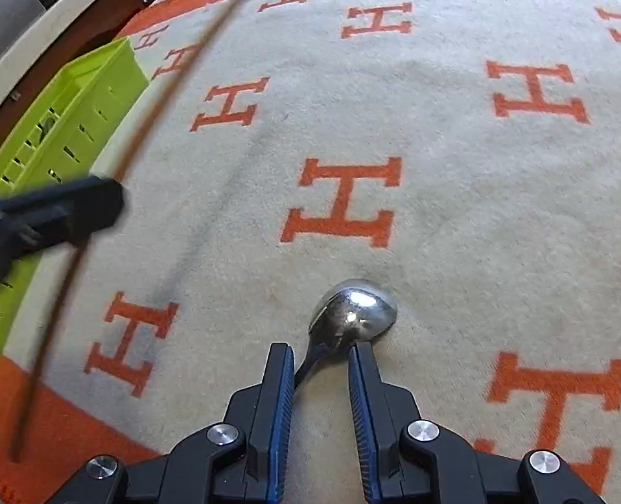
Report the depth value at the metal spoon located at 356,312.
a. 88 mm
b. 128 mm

b.

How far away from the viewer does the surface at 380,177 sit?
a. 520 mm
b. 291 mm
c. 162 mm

c.

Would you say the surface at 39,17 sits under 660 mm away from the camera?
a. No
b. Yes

b.

